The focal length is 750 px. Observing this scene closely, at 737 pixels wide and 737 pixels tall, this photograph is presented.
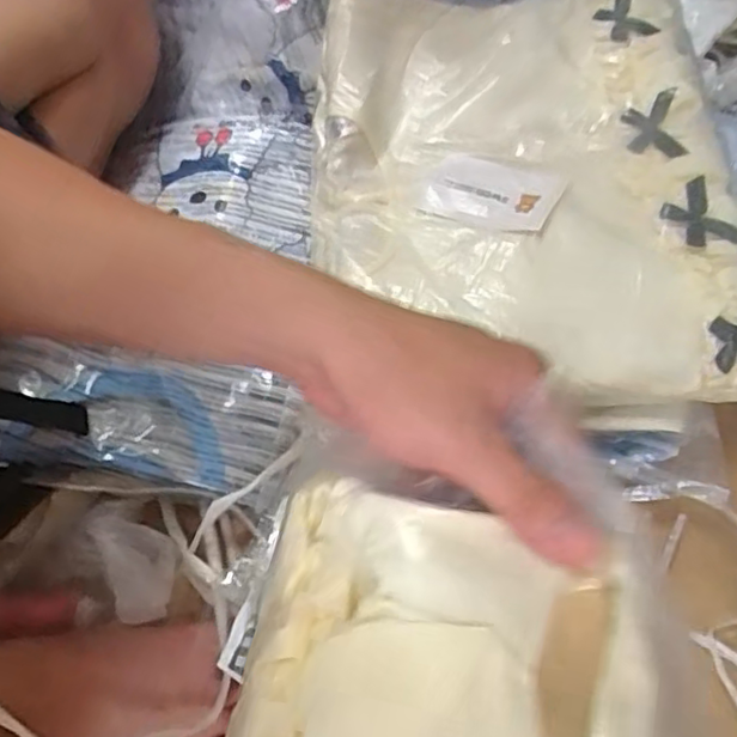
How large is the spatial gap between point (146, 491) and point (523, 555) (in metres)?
0.28

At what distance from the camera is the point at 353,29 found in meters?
0.51

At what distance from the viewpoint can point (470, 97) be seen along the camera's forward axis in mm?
503

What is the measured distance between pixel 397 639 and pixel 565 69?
1.333 ft

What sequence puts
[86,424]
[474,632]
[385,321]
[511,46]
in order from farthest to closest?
[511,46], [86,424], [385,321], [474,632]

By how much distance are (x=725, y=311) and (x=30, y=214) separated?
34.8 centimetres

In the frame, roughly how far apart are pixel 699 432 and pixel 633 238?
12.4cm

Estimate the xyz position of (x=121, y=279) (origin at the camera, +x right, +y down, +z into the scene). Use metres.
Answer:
(-0.097, -0.035, 0.297)

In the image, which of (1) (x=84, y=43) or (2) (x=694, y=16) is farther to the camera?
(2) (x=694, y=16)

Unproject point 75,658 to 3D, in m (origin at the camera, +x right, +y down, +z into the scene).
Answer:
(-0.156, 0.155, 0.410)

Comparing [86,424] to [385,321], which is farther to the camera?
[86,424]

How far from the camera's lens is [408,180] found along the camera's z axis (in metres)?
0.48

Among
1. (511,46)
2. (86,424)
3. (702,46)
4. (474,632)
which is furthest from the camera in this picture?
(702,46)

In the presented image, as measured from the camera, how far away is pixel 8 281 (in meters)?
0.30

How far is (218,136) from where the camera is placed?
551 mm

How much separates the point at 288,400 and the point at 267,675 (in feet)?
0.74

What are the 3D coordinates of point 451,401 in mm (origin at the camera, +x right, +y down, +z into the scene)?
(30, 12, 268)

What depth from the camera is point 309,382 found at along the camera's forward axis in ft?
0.96

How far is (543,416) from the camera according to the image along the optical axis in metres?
0.26

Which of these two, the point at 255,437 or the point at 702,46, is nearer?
the point at 255,437

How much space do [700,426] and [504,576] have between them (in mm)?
248

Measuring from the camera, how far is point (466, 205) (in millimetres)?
462

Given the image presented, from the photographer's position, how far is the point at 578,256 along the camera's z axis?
0.42 metres
